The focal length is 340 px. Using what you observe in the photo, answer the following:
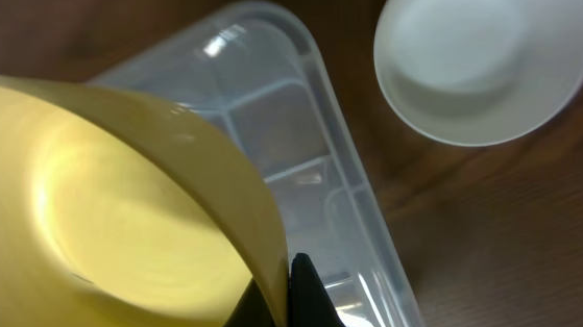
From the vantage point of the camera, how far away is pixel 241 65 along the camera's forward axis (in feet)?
0.901

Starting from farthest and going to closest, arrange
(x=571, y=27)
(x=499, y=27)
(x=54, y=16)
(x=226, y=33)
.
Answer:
(x=54, y=16) → (x=226, y=33) → (x=499, y=27) → (x=571, y=27)

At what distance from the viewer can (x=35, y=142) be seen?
0.118 metres

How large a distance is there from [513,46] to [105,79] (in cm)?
32.8

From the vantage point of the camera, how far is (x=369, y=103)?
26.2 centimetres

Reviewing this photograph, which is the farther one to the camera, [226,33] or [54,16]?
[54,16]

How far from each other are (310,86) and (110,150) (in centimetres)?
17.8

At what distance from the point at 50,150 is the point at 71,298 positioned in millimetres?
61

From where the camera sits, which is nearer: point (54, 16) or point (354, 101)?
point (354, 101)

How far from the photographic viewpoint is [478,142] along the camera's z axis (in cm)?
24.8

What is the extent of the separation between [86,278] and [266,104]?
180 millimetres

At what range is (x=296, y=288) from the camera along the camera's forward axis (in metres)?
0.071

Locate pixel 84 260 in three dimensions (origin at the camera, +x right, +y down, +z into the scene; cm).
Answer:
(-8.4, 4.0, 13.5)

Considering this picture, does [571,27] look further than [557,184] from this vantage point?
No

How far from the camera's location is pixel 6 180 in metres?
0.120

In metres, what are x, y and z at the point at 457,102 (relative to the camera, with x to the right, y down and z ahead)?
(0.122, -0.045, 0.250)

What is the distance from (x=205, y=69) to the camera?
280 millimetres

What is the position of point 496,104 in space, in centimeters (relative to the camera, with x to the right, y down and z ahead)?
(14.8, -4.3, 24.6)

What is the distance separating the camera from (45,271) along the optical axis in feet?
0.430

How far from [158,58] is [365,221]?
8.76 inches

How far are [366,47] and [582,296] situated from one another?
0.246 metres

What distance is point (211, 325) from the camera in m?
0.136

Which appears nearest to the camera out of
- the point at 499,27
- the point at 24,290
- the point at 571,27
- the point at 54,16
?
the point at 24,290
